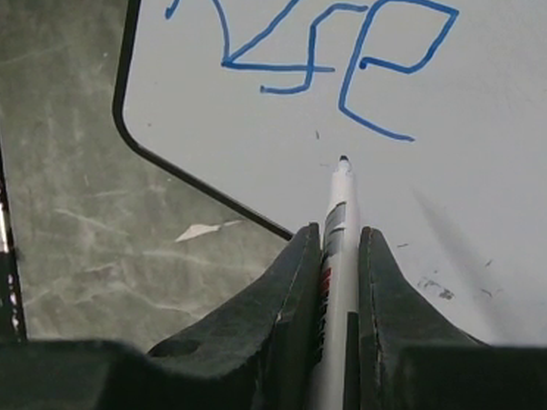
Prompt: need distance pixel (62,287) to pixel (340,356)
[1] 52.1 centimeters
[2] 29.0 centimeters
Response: [2] 29.0 centimeters

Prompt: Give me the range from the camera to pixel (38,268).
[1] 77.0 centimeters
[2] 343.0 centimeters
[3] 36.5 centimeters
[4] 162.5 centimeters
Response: [3] 36.5 centimeters

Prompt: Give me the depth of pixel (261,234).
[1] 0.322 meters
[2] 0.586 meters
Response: [1] 0.322 meters

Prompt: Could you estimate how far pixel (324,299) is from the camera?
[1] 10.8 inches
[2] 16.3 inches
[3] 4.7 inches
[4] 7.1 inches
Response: [3] 4.7 inches

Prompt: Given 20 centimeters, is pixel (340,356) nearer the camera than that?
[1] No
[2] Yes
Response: [2] Yes

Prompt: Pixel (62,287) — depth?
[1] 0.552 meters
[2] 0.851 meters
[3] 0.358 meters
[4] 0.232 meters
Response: [3] 0.358 meters

